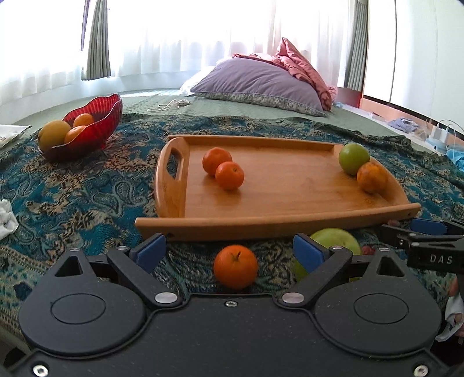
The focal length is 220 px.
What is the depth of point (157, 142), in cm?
41.0
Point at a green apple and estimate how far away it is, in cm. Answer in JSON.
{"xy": [354, 158], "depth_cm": 31.8}
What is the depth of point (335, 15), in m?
1.308
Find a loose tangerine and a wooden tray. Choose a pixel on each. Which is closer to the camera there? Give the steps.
Loose tangerine: at (235, 267), depth: about 14.8 cm
Wooden tray: at (290, 220), depth: about 19.7 cm
Depths: 14.8 < 19.7
Closer: loose tangerine
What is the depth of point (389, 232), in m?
0.178
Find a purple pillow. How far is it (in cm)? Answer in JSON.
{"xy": [261, 84], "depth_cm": 97.1}
